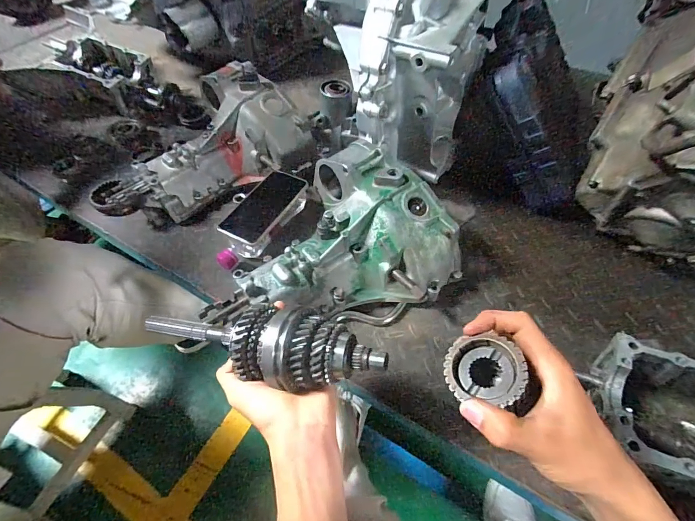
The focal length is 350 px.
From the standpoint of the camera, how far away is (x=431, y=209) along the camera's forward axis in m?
0.506

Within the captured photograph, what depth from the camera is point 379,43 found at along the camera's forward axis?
1.583ft

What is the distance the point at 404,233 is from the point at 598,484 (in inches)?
13.15

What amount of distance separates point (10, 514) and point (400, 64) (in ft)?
4.286

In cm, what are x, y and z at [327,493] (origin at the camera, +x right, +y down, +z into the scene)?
(-1.7, 20.0, 29.8)

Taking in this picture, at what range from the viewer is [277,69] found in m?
0.945

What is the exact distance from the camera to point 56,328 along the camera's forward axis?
0.506 meters

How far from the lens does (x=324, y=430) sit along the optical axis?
31.1cm

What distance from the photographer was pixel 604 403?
1.325 ft

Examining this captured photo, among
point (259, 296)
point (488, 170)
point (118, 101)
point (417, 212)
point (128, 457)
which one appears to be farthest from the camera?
point (128, 457)

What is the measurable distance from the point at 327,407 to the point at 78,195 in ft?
2.215

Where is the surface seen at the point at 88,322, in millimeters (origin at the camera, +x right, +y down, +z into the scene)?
(-393, 94, 530)

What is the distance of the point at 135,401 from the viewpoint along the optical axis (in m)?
1.109

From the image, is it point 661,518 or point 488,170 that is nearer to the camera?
point 661,518

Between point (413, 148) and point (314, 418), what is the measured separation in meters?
0.486

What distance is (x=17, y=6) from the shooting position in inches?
45.36

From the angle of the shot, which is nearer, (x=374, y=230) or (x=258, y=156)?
(x=374, y=230)

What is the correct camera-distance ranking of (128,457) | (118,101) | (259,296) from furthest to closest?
(128,457) > (118,101) > (259,296)

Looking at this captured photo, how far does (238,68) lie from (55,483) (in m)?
1.156

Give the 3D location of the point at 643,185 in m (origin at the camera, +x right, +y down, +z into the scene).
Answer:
(0.412, -0.105, 0.486)

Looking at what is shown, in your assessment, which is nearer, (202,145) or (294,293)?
(294,293)

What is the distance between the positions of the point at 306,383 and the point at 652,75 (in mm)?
569

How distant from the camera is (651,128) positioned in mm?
507
